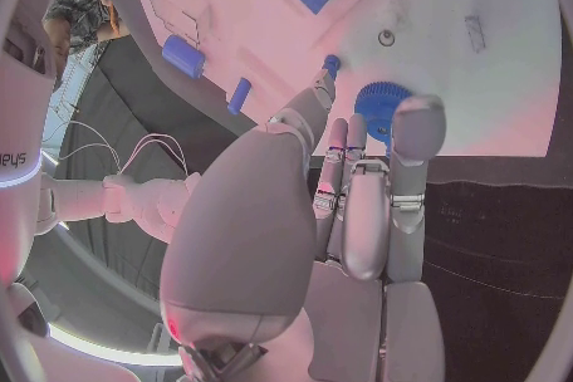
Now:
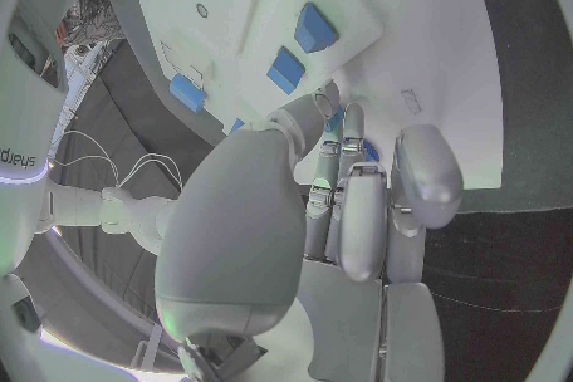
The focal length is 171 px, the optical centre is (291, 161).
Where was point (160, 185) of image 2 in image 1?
[163, 166]
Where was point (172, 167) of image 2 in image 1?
[175, 147]
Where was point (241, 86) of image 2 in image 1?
[246, 29]
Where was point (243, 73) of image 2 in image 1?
[247, 9]
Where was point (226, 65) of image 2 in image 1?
[226, 3]
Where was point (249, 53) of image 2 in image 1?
out of view
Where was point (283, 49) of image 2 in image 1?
out of view
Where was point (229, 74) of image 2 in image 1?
[230, 16]
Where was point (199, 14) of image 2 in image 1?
out of view
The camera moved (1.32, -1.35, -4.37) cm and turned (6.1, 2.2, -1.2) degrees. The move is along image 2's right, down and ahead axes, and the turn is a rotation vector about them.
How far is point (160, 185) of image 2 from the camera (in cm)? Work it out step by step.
In image 1: (163, 166)
Lens distortion: too large to triangulate
Estimated depth ≈ 108.9 cm
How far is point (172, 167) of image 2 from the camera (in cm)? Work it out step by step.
In image 1: (175, 147)
Lens distortion: too large to triangulate
Estimated depth ≈ 103.1 cm
